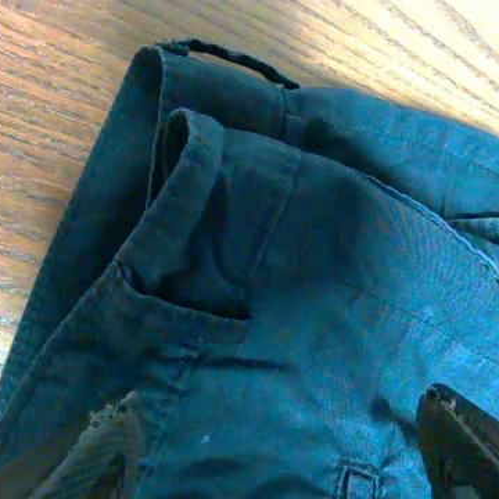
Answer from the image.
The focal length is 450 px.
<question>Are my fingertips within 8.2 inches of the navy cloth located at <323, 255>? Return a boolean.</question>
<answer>True</answer>
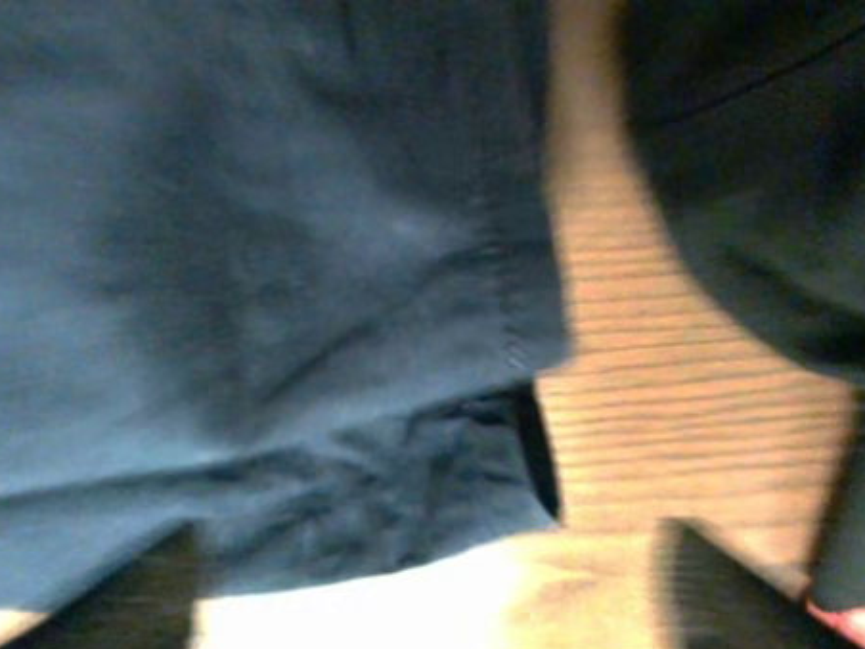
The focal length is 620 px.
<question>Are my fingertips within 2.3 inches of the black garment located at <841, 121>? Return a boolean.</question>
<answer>False</answer>
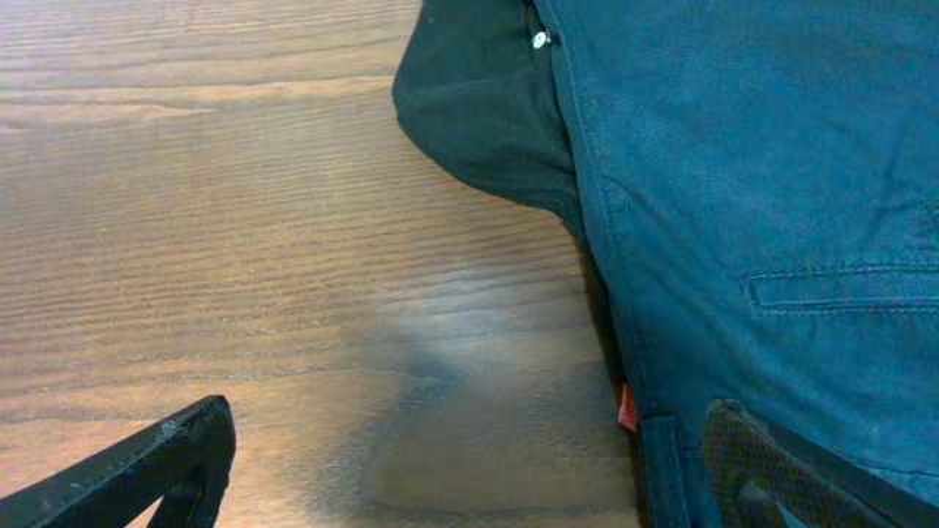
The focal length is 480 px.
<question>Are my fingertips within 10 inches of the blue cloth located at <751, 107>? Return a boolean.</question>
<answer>True</answer>
